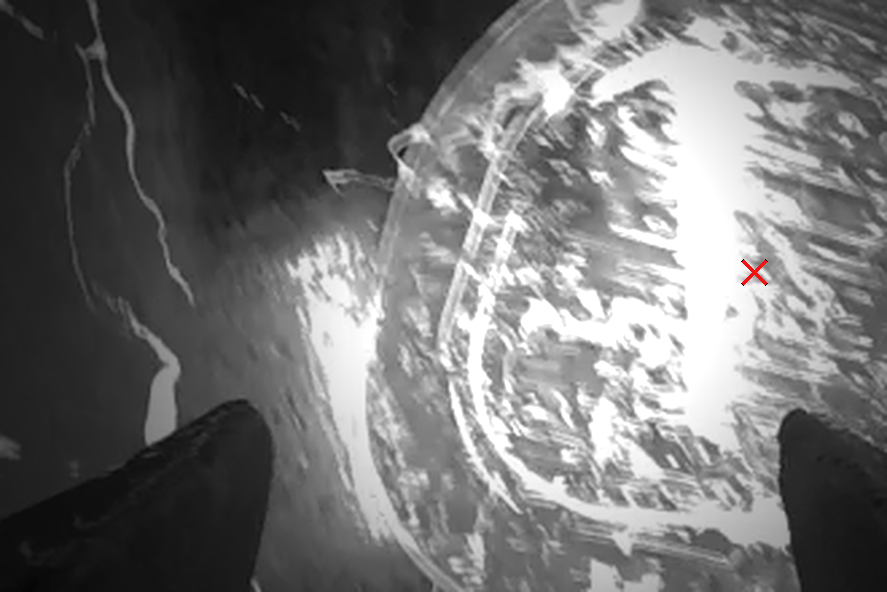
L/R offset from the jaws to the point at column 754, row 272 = Right 1.7 in.
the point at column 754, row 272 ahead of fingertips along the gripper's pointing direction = 2.3 in.
